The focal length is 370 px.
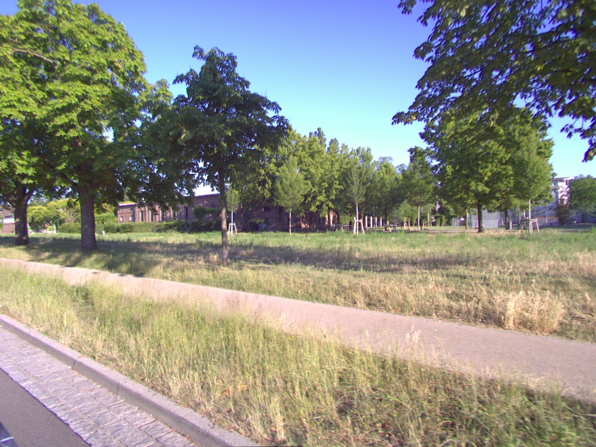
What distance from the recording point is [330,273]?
26.0 ft

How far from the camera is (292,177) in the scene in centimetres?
3335

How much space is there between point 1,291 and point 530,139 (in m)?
25.9

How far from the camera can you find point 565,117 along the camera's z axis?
28.2 feet

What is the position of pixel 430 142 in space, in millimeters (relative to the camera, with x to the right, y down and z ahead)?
(11238, -6674, 32585)

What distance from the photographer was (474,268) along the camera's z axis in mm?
7676

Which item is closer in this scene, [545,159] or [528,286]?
[528,286]

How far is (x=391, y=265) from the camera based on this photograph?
9.18 m

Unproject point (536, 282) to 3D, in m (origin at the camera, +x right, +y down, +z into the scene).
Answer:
(3.60, 0.87, 5.93)

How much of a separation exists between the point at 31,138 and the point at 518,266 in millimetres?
25119

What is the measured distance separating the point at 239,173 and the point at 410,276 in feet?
20.5

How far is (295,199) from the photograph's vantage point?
111 feet

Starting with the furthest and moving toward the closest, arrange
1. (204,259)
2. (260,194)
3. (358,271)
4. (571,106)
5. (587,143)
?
(260,194)
(204,259)
(571,106)
(358,271)
(587,143)

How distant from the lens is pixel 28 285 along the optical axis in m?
7.46

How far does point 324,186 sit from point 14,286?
3209 cm

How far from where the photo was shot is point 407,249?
40.8 ft

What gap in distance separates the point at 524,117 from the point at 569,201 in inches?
1877

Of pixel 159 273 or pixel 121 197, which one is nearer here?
pixel 159 273

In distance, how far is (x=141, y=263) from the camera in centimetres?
1090

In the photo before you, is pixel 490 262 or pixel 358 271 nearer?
pixel 358 271

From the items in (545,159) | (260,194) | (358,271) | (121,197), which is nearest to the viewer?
(358,271)

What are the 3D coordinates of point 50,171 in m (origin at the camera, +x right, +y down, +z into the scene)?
(-11.13, -2.30, 15.96)

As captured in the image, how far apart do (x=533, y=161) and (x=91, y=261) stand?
23.2 m
